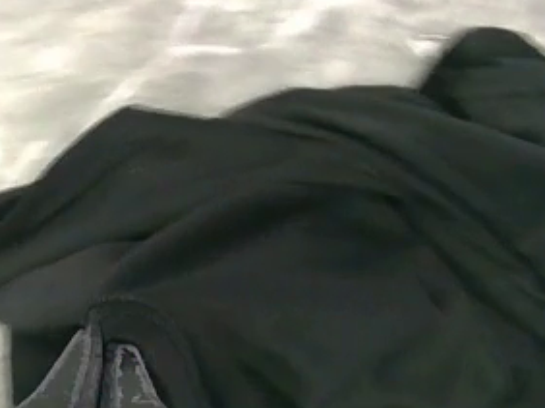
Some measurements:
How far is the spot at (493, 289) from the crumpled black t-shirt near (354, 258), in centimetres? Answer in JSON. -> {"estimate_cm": 7}
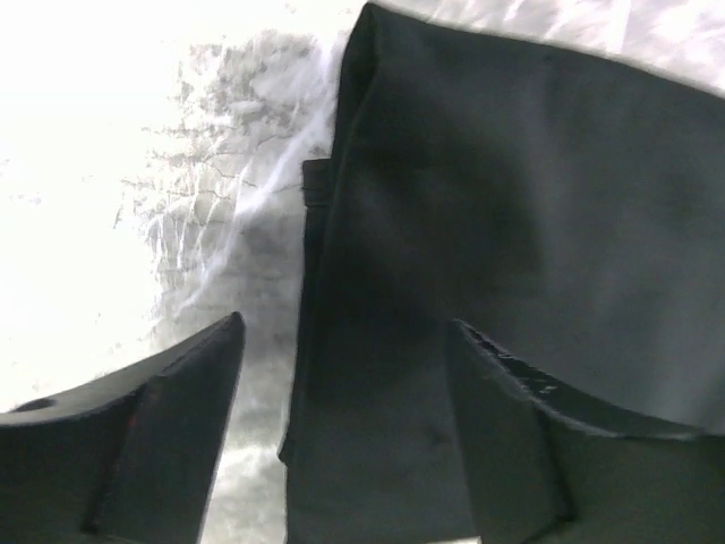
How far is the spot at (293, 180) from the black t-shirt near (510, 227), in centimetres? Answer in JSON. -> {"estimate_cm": 8}
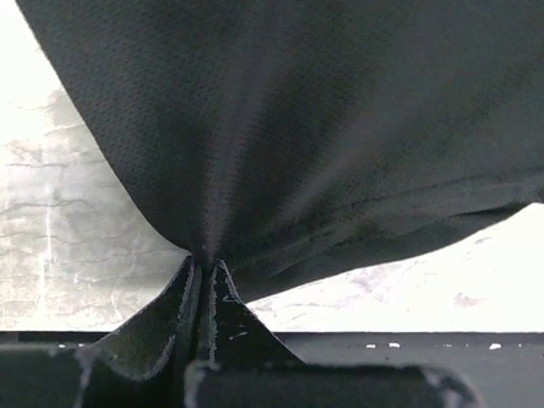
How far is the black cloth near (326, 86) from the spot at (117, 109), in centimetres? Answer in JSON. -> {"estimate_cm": 5}
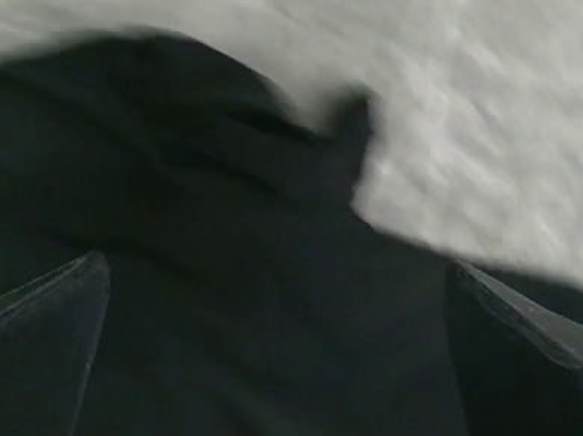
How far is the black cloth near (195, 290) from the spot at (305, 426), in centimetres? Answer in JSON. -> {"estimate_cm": 10}
